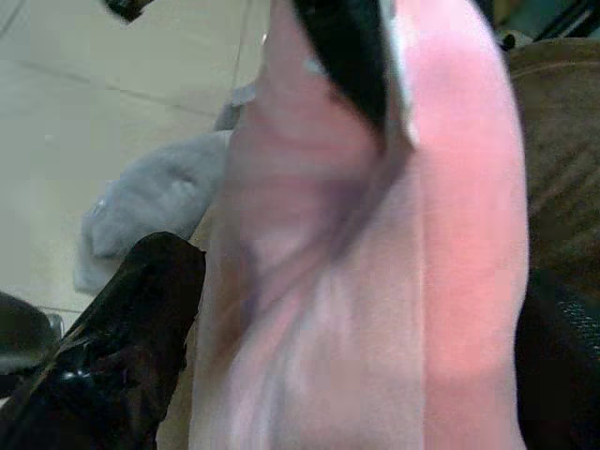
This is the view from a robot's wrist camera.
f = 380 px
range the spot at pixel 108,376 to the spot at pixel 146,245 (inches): 1.4
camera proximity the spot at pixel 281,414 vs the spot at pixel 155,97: spot at pixel 281,414
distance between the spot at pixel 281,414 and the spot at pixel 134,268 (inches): 1.6
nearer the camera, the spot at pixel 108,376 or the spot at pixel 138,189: spot at pixel 108,376
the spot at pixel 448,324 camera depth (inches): 2.2
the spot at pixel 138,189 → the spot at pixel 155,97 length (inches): 23.7
